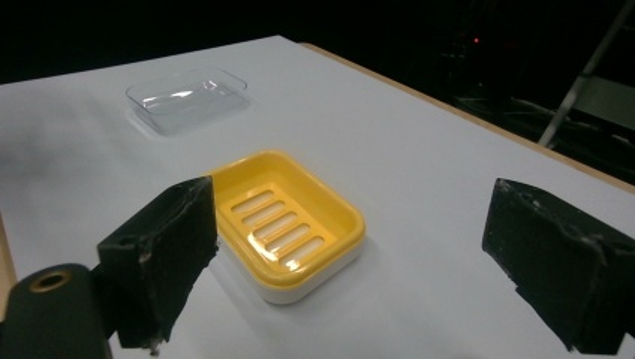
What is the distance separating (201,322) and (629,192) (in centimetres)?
45.4

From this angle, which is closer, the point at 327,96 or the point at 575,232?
the point at 575,232

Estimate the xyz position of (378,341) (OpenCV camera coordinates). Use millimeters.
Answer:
(41, 106, 213)

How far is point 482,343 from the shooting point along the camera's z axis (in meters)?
0.217

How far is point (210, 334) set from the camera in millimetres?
209

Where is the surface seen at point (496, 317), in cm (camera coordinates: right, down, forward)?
(13.0, 9.9, 23.2)

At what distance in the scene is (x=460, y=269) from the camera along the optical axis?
26.2 cm

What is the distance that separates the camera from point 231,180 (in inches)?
11.32

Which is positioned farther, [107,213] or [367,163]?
[367,163]

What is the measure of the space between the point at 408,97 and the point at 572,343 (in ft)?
1.573

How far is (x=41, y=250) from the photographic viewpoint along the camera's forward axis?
248 mm

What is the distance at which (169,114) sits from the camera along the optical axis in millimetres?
415

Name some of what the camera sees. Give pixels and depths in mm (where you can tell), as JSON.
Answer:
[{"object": "yellow slotted soap dish", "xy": [286, 225], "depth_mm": 270}, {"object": "clear plastic tray", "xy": [186, 97]}]

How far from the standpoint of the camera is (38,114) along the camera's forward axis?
15.42 inches

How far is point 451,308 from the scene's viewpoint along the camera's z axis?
0.235 metres

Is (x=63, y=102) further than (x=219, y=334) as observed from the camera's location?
Yes

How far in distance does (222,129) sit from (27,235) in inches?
8.24

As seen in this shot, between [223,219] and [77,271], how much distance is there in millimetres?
186
